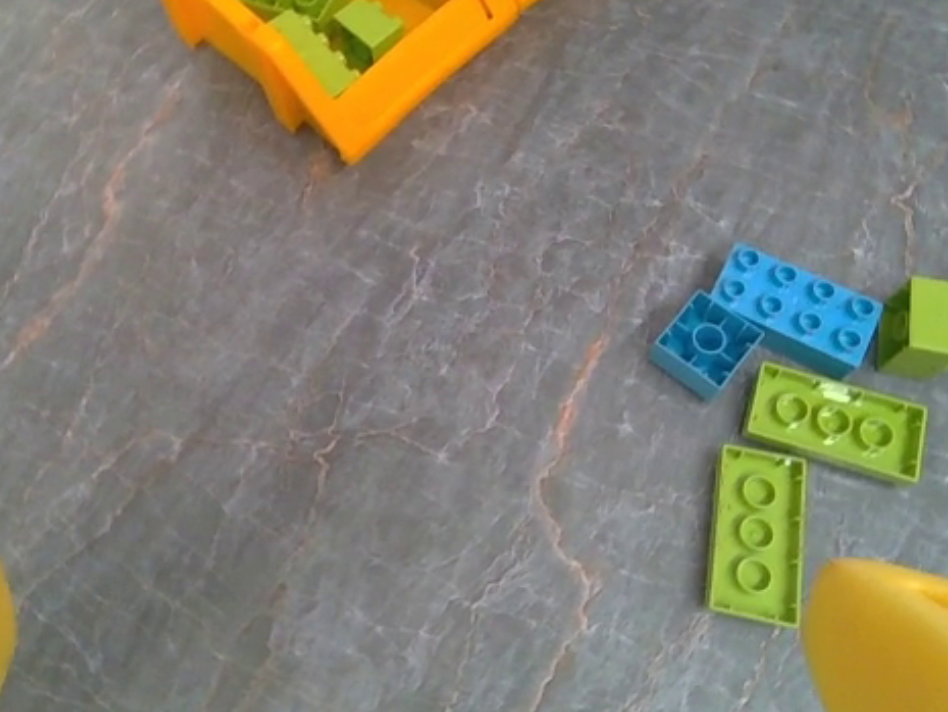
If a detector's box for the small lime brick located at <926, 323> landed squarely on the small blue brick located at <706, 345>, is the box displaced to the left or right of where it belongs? Left
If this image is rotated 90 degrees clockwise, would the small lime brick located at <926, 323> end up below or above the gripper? Below
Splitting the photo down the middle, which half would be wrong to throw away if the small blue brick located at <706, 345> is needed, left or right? Right
